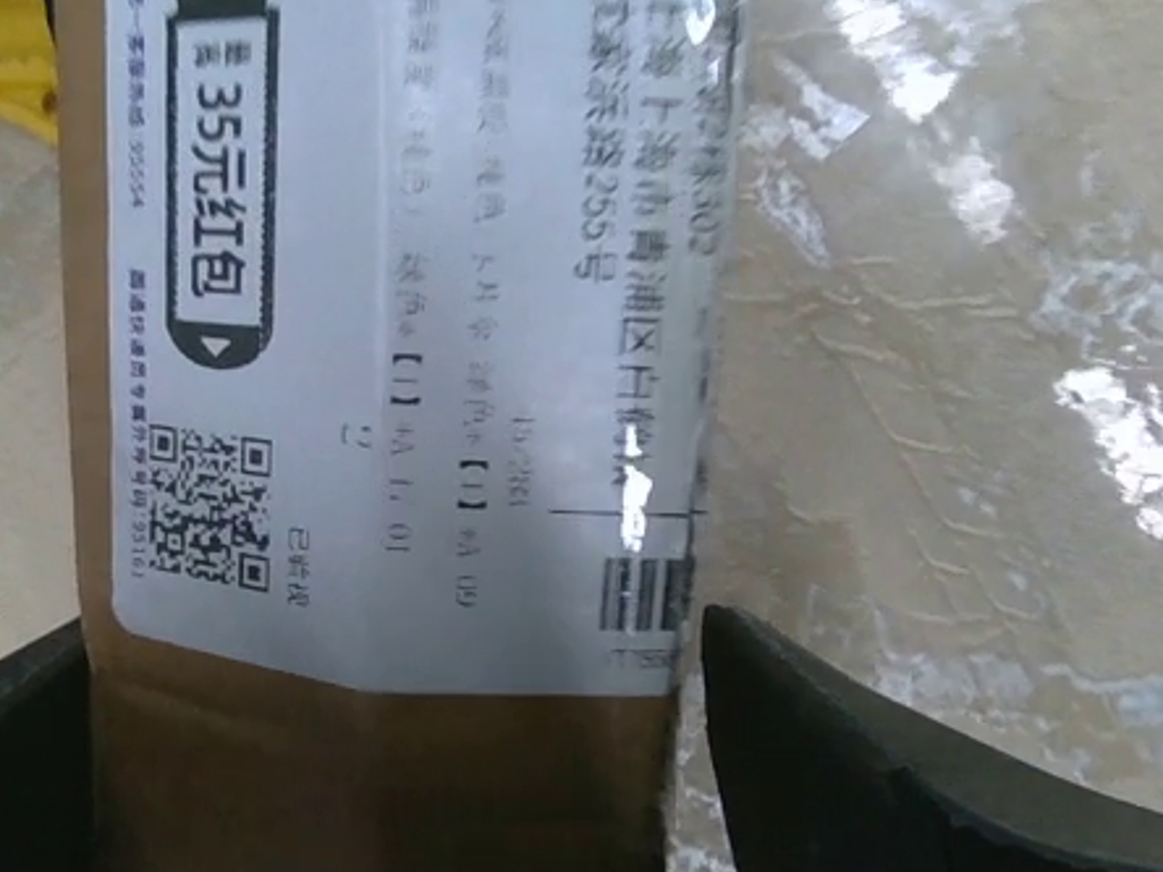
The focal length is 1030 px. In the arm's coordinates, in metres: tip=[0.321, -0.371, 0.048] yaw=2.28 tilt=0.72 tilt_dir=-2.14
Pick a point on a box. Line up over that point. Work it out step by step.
Box: at (388, 713)
Where the gripper would land: (426, 627)
Gap right in the picture ≈ 0.012 m, ignoring height (the point only appears left of the landing spot because of the viewpoint)
Gap up in the picture ≈ 0.009 m, ignoring height (the point only appears below the landing spot because of the viewpoint)
Picture right, in the arm's axes = (cos(yaw), sin(yaw)) = (cos(2.28), sin(2.28)) = (-0.651, 0.759)
Picture up, in the arm's axes = (-sin(yaw), cos(yaw)) = (-0.759, -0.651)
Move = gap right · picture right + gap up · picture up = 0.012 · (-0.651, 0.759) + 0.009 · (-0.759, -0.651) = (-0.015, 0.003) m
New position = tip + move = (0.321, -0.371) + (-0.015, 0.003) = (0.306, -0.368) m
Length of the move = √((-0.015)² + 0.003²) = 0.015 m
Lined up before the move (within 0.02 m)? 0.015 < 0.02, so yes
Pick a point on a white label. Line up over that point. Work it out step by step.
White label: at (423, 150)
Where the gripper would land: (426, 627)
Gap right in the picture ≈ 0.015 m
Gap up in the picture ≈ 0.059 m
Picture right, in the arm's axes = (cos(yaw), sin(yaw)) = (cos(2.28), sin(2.28)) = (-0.651, 0.759)
Picture up, in the arm's axes = (-sin(yaw), cos(yaw)) = (-0.759, -0.651)
Move = gap right · picture right + gap up · picture up = 0.015 · (-0.651, 0.759) + 0.059 · (-0.759, -0.651) = (-0.055, -0.027) m
New position = tip + move = (0.321, -0.371) + (-0.055, -0.027) = (0.266, -0.398) m
Length of the move = √((-0.055)² + (-0.027)²) = 0.061 m
Lined up before the move (within 0.02 m)? 0.061 ≥ 0.02, so no
